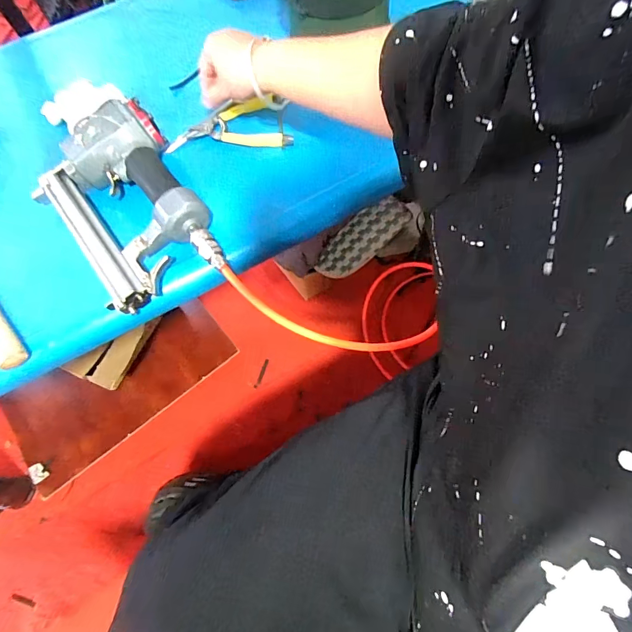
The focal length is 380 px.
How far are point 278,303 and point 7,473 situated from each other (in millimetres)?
708

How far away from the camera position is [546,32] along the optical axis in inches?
7.03

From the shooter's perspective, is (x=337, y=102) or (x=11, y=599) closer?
(x=337, y=102)

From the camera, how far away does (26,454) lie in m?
0.84

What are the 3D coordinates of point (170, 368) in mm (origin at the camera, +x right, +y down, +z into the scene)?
(-348, 127, 917)

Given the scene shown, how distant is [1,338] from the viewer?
0.38 m

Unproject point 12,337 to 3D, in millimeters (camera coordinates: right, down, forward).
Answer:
(-303, 21, 383)

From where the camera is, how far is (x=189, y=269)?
43.1 centimetres

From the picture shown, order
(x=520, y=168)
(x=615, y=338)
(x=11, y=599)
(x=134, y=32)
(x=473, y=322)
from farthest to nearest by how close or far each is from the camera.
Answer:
1. (x=11, y=599)
2. (x=134, y=32)
3. (x=473, y=322)
4. (x=520, y=168)
5. (x=615, y=338)

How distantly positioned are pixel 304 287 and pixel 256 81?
1.951 feet

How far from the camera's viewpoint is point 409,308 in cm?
101.7

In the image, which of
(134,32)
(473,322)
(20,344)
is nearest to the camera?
(473,322)

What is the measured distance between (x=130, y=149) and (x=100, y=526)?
733 mm

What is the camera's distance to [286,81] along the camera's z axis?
0.40 meters

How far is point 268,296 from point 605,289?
2.981 ft

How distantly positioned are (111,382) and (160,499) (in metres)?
0.25

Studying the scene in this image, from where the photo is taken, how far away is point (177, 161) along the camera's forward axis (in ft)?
1.65

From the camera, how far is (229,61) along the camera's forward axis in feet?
1.41

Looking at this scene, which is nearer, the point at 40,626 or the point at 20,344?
the point at 20,344

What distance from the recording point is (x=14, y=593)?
74.8 centimetres

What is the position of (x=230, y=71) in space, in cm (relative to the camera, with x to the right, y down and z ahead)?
(-9.6, -27.5, 43.0)

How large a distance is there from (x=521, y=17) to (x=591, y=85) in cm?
5.7

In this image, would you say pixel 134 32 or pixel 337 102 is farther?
pixel 134 32
